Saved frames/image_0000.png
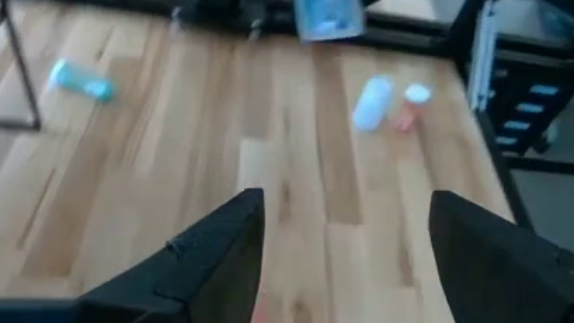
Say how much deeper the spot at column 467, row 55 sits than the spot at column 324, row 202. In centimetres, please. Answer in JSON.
{"answer_cm": 18.1}
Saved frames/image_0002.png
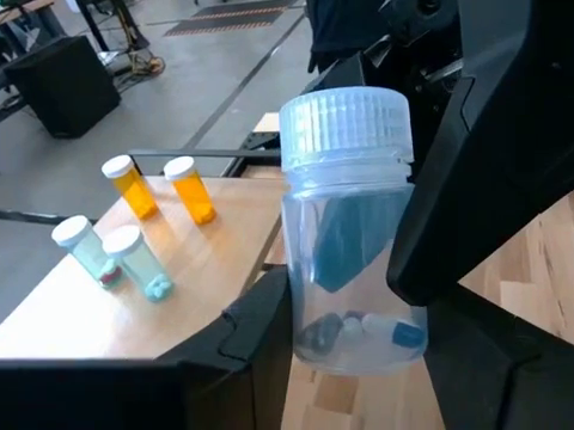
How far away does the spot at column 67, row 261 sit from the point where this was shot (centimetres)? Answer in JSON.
{"answer_cm": 38.0}
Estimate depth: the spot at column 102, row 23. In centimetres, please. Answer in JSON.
{"answer_cm": 461.5}
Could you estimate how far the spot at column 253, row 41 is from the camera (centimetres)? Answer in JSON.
{"answer_cm": 401.9}
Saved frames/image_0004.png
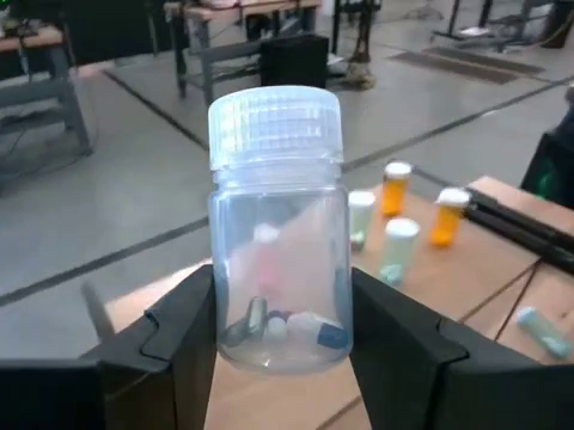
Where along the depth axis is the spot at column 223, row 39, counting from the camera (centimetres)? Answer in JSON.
{"answer_cm": 353.8}
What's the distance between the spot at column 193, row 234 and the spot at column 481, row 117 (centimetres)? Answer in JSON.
{"answer_cm": 276.5}
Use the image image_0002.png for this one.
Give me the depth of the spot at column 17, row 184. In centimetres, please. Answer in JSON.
{"answer_cm": 281.7}
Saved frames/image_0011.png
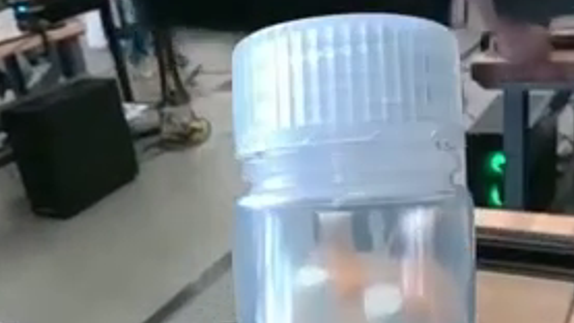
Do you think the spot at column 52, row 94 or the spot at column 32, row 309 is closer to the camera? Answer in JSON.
{"answer": "spot at column 32, row 309"}
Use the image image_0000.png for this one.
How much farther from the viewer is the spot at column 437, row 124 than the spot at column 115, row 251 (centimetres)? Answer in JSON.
{"answer_cm": 17.5}
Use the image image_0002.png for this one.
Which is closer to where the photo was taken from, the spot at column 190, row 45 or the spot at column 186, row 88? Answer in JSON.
{"answer": "spot at column 186, row 88"}
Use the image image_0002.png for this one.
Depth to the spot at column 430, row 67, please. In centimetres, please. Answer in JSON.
{"answer_cm": 16.3}
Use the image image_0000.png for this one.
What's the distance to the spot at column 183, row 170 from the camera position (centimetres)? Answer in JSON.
{"answer_cm": 47.4}
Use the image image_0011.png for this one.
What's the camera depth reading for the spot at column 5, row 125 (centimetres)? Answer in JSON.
{"answer_cm": 332.9}
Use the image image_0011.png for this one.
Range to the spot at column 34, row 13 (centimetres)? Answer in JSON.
{"answer_cm": 399.2}
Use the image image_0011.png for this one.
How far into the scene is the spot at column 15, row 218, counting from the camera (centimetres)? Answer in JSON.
{"answer_cm": 354.5}
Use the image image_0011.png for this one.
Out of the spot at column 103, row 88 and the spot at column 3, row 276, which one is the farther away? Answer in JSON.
{"answer": "spot at column 103, row 88"}
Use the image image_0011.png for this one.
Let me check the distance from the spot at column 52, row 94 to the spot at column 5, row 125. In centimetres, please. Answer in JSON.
{"answer_cm": 28.3}
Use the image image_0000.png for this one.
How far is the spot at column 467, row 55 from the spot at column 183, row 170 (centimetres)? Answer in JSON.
{"answer_cm": 45.4}
